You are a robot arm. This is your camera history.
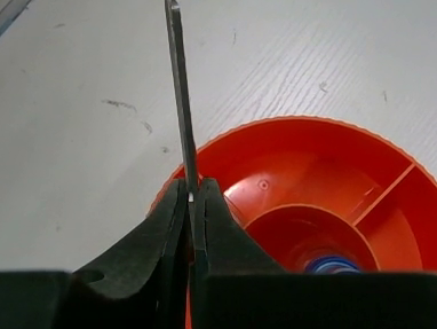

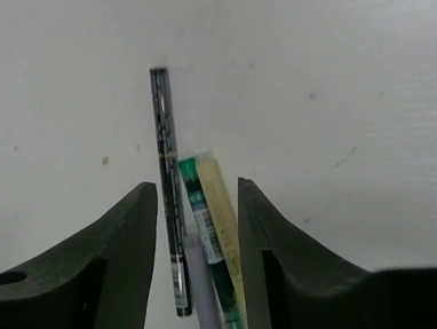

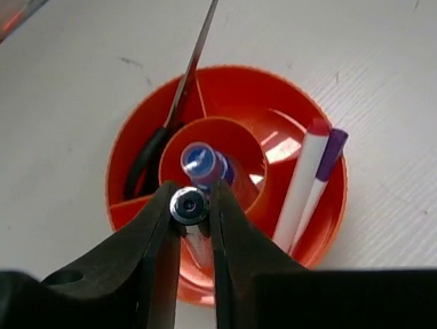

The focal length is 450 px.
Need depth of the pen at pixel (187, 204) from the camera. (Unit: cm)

12.5

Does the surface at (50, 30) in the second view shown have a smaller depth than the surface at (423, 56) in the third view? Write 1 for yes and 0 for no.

1

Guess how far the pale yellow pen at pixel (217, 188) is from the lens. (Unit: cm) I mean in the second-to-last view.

24.5

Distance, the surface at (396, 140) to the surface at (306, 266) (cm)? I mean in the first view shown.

15.5

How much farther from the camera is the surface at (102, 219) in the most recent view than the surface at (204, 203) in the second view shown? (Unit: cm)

13.9

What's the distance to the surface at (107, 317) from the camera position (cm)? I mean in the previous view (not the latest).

8.2

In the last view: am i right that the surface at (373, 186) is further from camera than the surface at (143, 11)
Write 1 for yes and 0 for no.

0

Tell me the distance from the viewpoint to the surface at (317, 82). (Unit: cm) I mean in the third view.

37.8

